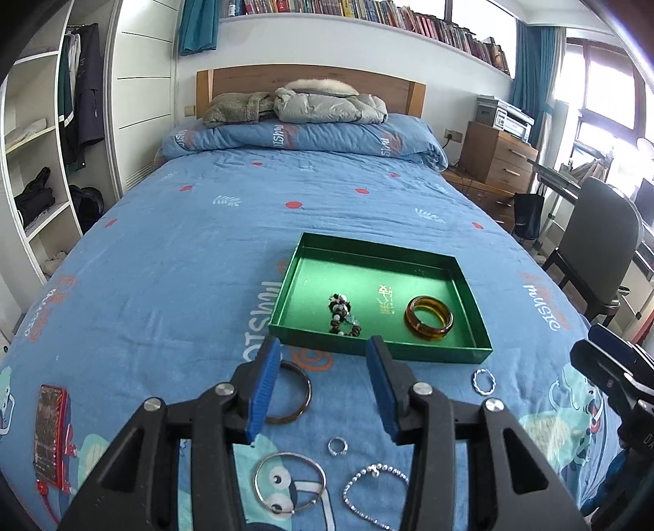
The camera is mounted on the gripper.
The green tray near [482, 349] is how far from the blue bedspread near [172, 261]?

524 mm

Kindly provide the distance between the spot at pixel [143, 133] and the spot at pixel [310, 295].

1540 mm

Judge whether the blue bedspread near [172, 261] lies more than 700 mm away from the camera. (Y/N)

N

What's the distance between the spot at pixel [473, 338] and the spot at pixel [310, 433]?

271 mm

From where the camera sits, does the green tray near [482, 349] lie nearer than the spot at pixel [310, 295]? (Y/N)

Y

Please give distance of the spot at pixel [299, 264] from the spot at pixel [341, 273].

72 mm

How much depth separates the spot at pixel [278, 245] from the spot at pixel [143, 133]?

574 mm

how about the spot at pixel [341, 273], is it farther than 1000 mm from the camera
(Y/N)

N

